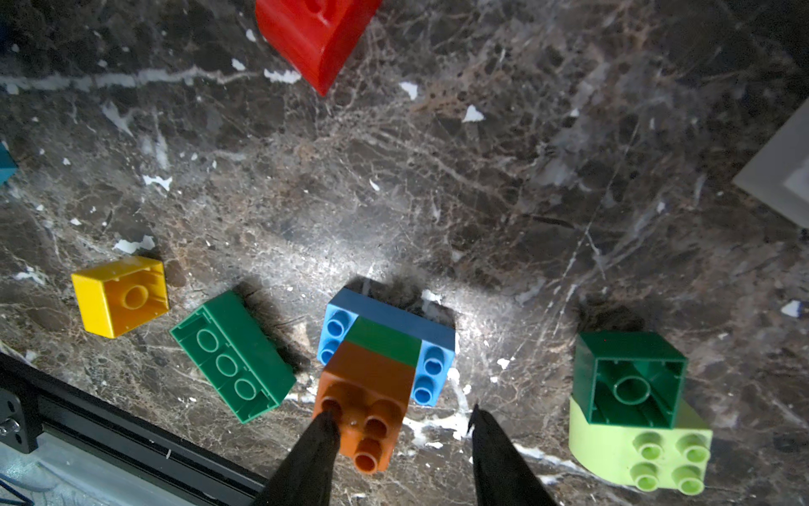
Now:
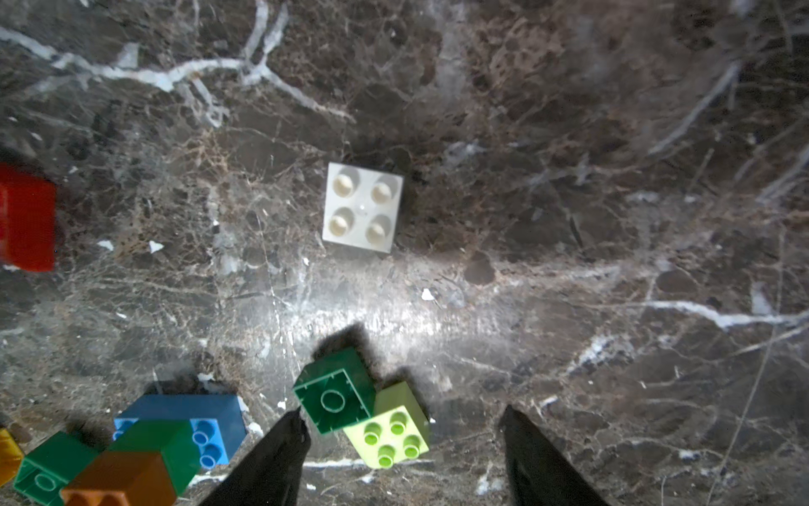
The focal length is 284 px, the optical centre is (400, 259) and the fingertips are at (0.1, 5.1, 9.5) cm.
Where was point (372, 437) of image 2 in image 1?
[651, 451]
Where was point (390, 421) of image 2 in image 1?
[680, 442]
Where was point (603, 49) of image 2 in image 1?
out of view
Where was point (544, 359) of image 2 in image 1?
out of view
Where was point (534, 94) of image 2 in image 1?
out of view
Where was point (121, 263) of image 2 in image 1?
[414, 121]
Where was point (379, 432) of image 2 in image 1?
[663, 448]
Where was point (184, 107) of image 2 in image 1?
out of view
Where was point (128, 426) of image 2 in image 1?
[348, 320]
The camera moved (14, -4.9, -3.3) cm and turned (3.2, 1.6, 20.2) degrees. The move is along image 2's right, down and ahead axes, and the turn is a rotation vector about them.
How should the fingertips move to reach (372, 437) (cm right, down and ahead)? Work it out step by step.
In image 1: (651, 451)
Lens distortion: small
Corrected for the turn = (651, 451) rotated by (-3.2, -1.6, -20.2) degrees = (698, 370)
Disparity in x = 698 − 372 = 326 px
Pixels from centre = 698 − 400 = 298 px
Depth = (focal length × move right − pixels from centre × move ahead) / disparity = (284 × 14 − 298 × (-3.3)) / 326 = (3976 − (-983.4)) / 326 = 4959.4 / 326 = 15.2 cm
Right of the camera ≈ -1.5 cm
Down from the camera ≈ 8.9 cm
From the fingertips = (right, down, depth) − fingertips = (-1.5, 8.9, 15.2) − (0.1, 5.1, 9.5) = (-1.6, 3.8, 5.7) cm
Is that point where the fingertips would close? no
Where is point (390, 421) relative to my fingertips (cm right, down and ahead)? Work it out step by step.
In image 1: (680, 442)
Lens distortion: small
Corrected for the turn = (680, 442) rotated by (-3.2, -1.6, -20.2) degrees = (720, 351)
Disparity in x = 720 − 390 = 330 px
Pixels from centre = 720 − 400 = 320 px
Depth = (focal length × move right − pixels from centre × move ahead) / disparity = (284 × 14 − 320 × (-3.3)) / 330 = (3976 − (-1056)) / 330 = 5032 / 330 = 15.2 cm
Right of the camera ≈ -0.6 cm
Down from the camera ≈ 8.0 cm
From the fingertips = (right, down, depth) − fingertips = (-0.6, 8.0, 15.2) − (0.1, 5.1, 9.5) = (-0.7, 2.9, 5.7) cm
Is that point where the fingertips would close? no
